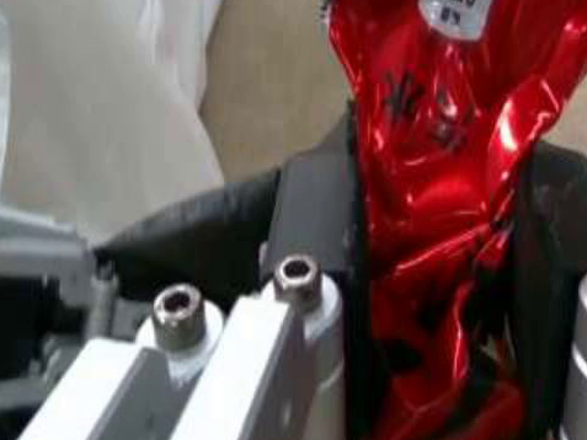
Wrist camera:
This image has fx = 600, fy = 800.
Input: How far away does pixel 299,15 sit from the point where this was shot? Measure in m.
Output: around 1.178 meters
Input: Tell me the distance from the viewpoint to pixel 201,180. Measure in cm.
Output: around 63.8 centimeters
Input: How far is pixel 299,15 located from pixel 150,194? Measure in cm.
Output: around 66.4 centimeters
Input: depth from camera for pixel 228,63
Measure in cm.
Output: around 106.6 centimeters
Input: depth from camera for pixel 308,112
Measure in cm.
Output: around 97.8 centimeters
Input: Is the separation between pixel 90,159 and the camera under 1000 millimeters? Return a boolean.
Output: true
